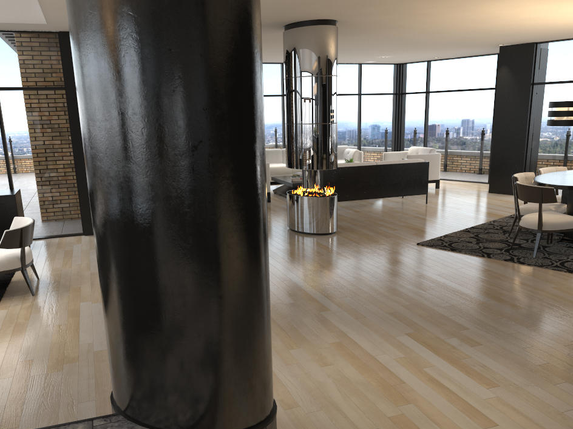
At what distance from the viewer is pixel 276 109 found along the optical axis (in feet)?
41.3

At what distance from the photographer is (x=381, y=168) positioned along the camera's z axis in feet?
30.2

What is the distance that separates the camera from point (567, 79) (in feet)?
31.4

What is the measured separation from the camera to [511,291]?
192 inches

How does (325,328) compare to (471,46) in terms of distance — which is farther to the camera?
(471,46)

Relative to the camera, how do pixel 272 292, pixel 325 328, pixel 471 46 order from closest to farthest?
pixel 325 328 → pixel 272 292 → pixel 471 46

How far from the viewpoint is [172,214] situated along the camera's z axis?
217 centimetres

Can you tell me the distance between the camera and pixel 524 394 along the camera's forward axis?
3065mm

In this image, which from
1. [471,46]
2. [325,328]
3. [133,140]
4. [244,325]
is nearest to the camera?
[133,140]

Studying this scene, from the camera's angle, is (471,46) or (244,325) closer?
(244,325)

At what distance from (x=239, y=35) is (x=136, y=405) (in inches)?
66.7

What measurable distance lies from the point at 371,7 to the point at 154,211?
4.81 meters

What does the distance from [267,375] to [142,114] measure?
1.28 meters

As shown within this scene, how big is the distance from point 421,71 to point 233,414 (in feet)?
39.5

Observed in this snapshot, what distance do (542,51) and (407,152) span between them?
3.34 meters

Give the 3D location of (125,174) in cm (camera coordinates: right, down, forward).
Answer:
(-66, -16, 221)

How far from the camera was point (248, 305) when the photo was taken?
2.29 m

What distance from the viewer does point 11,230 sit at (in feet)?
15.9

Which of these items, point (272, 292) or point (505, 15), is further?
point (505, 15)

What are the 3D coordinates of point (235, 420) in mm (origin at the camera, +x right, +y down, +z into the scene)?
(-229, 931, 2355)

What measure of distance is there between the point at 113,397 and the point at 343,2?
15.4 feet

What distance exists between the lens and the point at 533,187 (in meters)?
5.84

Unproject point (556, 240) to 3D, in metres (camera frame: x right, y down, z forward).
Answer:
(3.36, 0.32, 6.70)
